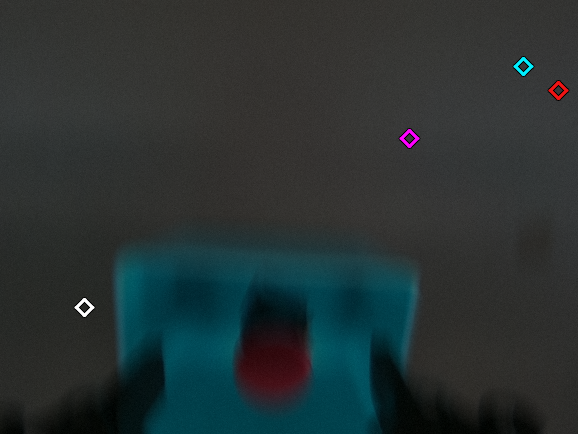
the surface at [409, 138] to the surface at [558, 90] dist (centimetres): 9.7
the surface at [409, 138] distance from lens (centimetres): 22.1
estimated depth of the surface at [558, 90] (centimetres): 21.8
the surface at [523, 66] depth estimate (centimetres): 21.3
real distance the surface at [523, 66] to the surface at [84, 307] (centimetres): 32.4
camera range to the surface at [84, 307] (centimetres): 23.6
